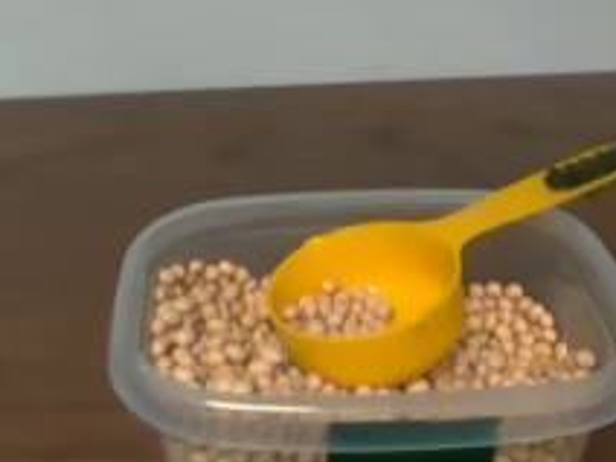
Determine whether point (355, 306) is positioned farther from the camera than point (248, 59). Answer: no
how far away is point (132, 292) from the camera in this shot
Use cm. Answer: approximately 29.5cm
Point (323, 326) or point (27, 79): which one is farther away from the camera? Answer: point (27, 79)
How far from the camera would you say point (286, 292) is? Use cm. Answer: approximately 30.9cm
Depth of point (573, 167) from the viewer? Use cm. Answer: approximately 34.2cm
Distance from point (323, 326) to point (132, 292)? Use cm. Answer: approximately 6.2cm
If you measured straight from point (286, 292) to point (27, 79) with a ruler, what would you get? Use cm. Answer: approximately 36.3cm
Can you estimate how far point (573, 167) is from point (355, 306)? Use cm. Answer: approximately 9.8cm
